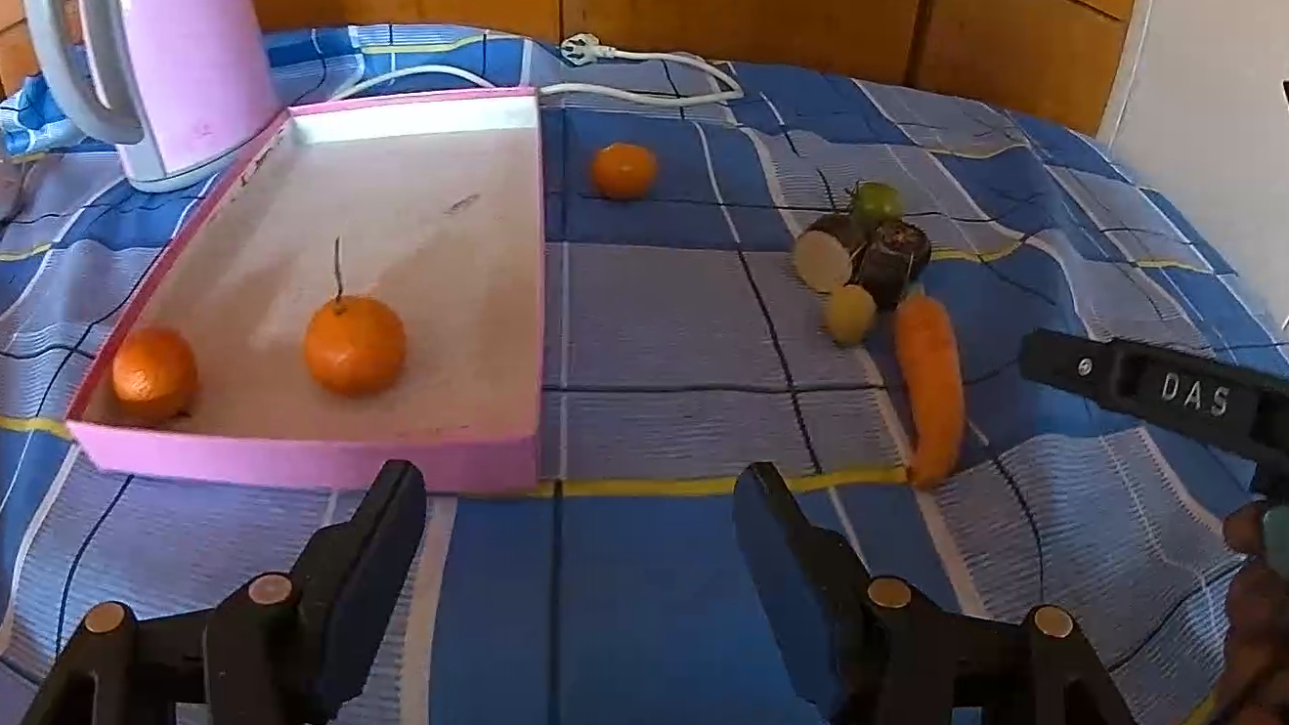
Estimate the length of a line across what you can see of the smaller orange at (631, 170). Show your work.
Real span ~ 3.8 cm
Edges: (591, 170), (657, 170)
Span in the image = 657 - 591 = 66 px
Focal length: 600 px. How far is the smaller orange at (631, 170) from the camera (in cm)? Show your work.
Distance from the camera = focal length * real span / span in the image = 600 * 3.8 / 66 = 34.5 cm
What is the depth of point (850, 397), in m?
0.228
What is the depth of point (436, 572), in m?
0.168
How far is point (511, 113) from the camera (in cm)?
39.4
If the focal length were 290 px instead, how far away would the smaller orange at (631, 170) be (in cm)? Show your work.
Distance from the camera = focal length * real span / span in the image = 290 * 3.8 / 66 = 16.7 cm
